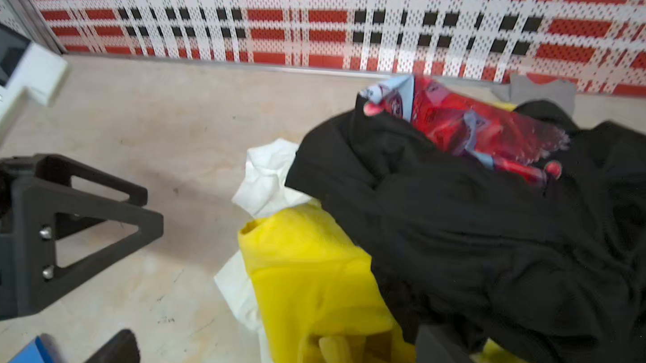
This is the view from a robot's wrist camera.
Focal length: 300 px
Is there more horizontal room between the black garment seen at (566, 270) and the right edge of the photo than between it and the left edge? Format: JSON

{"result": "no"}

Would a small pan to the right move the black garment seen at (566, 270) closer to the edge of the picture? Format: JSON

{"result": "no"}

